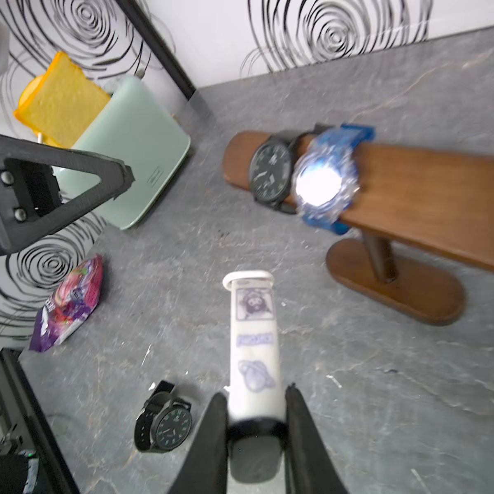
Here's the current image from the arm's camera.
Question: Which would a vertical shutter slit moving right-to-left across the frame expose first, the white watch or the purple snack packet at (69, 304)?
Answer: The white watch

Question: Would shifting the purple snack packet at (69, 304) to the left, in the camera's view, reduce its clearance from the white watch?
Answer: No

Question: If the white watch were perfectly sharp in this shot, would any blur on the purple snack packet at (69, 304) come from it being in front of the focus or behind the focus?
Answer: Behind the focus

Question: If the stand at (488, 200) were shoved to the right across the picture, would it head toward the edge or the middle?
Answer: The edge

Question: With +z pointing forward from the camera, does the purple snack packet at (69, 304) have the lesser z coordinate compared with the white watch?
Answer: No

